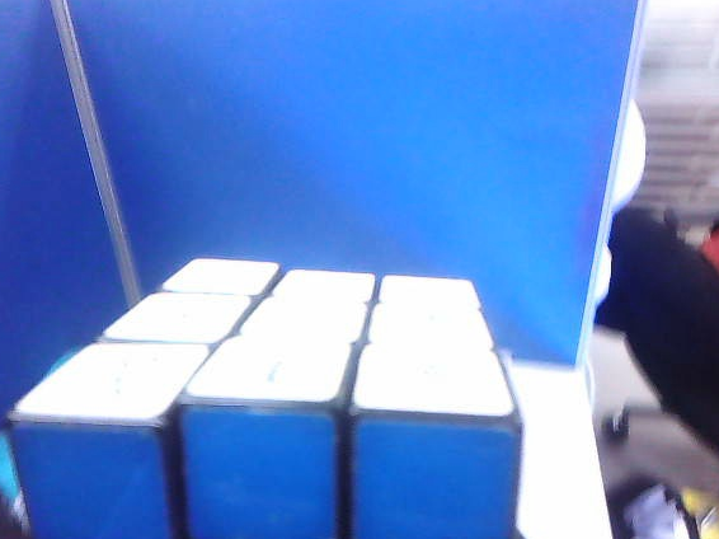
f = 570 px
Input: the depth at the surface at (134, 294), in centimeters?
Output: Approximately 80.5 cm.
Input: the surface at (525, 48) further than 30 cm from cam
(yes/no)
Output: Yes.
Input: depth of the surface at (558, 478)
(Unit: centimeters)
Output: Approximately 56.6 cm.
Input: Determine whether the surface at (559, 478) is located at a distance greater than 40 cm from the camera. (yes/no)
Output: Yes.
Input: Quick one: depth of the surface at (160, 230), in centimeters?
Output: Approximately 74.2 cm.
